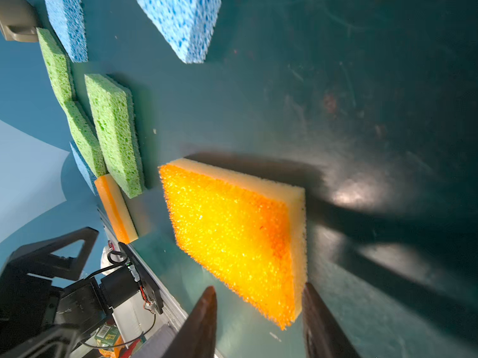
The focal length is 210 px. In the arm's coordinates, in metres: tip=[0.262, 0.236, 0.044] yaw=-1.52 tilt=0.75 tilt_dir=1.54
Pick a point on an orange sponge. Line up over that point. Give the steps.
Orange sponge: pixel (232, 236)
Where the gripper would land: (271, 275)
Error right in the picture ≈ -0.028 m
Error up in the picture ≈ 0.006 m
Picture right, in the arm's axes = (cos(yaw), sin(yaw)) = (cos(-1.52), sin(-1.52)) = (0.051, -0.999)
Picture up, in the arm's axes = (-sin(yaw), cos(yaw)) = (0.999, 0.051)
Move = error right · picture right + error up · picture up = -0.028 · (0.051, -0.999) + 0.006 · (0.999, 0.051) = (0.005, 0.028) m
Target = tip + move = (0.262, 0.236) + (0.005, 0.028) = (0.267, 0.264) m
Distance to move = √(0.005² + 0.028²) = 0.028 m
Lined up to begin with (within 0.02 m)? 0.028 ≥ 0.02, so no
